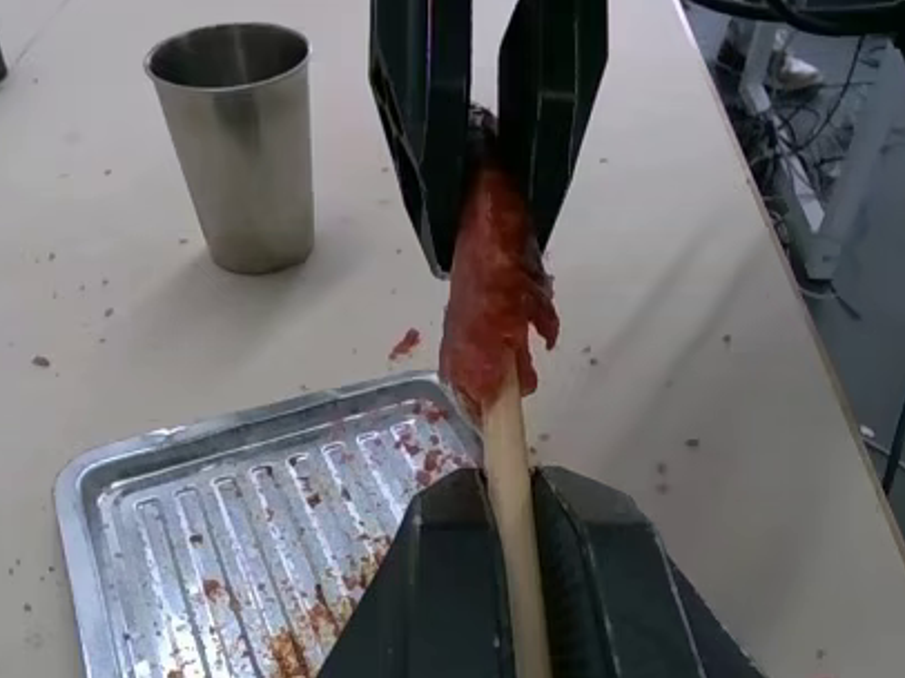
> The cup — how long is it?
That's around 10 centimeters.
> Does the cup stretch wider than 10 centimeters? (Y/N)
N
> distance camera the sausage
Its depth is about 12 centimeters.
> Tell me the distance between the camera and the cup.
Roughly 32 centimeters.
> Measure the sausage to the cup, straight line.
~24 centimeters
